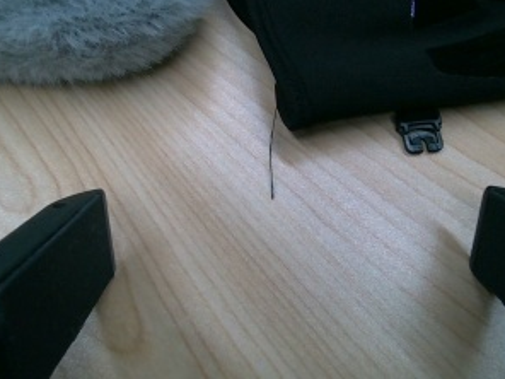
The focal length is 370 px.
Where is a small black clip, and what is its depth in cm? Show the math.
Location: (417, 122)
Edges: (400, 133), (439, 131)
Apparent size = √((439 − 400)² + (133 − 131)²) = 39 px
Real size ≈ 1.2 cm
Depth = focal length × real size / apparent size = 370 × 1.2 / 39 = 11.4 cm
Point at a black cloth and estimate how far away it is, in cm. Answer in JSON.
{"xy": [384, 41], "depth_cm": 11.9}
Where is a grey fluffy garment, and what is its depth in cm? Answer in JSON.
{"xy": [38, 26], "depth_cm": 11.3}
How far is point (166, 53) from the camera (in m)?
0.124
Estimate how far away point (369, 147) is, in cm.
11.3
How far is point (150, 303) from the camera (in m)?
0.092
